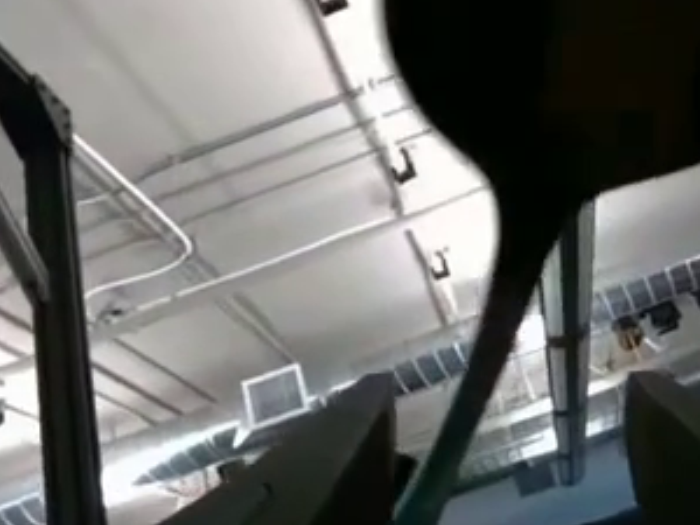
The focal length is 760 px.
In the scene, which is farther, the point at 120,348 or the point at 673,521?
the point at 120,348

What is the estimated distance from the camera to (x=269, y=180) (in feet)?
7.82

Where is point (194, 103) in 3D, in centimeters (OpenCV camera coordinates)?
(-40.5, -42.1, 206.6)

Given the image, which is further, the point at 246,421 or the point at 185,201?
the point at 246,421

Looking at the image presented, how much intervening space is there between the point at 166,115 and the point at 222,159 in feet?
0.78

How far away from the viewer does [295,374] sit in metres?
3.22

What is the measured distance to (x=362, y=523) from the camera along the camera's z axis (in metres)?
0.08

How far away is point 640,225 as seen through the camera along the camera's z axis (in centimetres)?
307.3

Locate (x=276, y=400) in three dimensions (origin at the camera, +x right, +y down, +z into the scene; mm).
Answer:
(-296, 573, 3178)

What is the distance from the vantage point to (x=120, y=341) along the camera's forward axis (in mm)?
2832

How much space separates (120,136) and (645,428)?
213.2cm

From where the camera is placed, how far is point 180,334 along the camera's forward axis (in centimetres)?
290.6

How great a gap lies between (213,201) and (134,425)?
1412mm

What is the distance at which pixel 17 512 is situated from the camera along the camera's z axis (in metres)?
3.28

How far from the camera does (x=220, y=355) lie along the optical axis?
310.9 centimetres

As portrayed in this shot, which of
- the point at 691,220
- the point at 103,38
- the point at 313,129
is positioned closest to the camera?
the point at 103,38

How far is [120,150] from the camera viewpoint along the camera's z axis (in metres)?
2.13

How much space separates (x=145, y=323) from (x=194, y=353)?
333mm

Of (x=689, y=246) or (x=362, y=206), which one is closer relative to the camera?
(x=362, y=206)

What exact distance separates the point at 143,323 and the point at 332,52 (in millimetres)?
1261

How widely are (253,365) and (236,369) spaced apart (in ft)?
0.23

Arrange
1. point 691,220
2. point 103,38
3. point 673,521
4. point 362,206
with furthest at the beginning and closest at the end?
point 691,220 > point 362,206 > point 103,38 > point 673,521

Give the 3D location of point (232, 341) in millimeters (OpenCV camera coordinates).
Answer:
(-457, 316, 3055)
